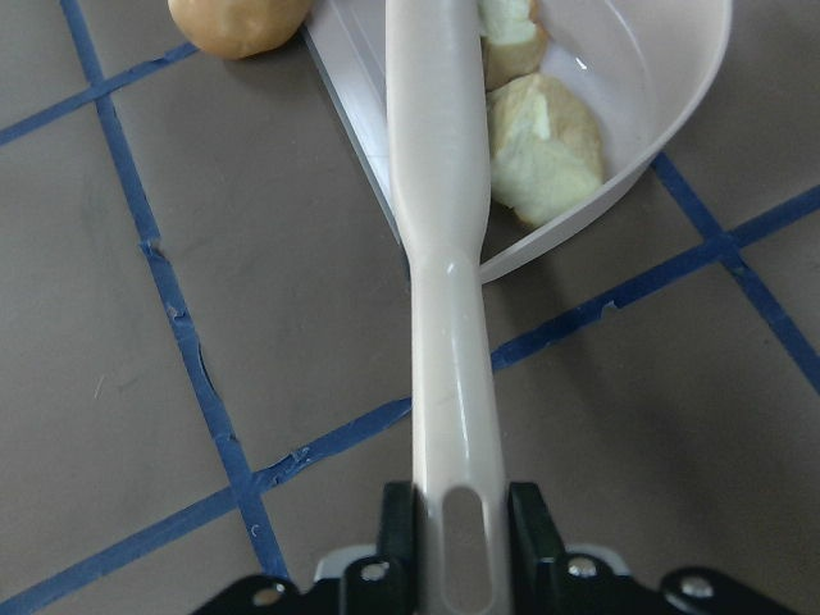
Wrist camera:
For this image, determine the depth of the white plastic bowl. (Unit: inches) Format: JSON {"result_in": 11.6}
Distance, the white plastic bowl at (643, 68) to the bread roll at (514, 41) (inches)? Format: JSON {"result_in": 2.7}
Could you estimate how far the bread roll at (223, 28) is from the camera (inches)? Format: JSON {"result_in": 11.7}
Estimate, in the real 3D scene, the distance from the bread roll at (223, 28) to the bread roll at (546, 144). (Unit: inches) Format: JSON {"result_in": 6.8}
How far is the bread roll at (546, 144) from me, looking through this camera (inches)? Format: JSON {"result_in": 10.1}
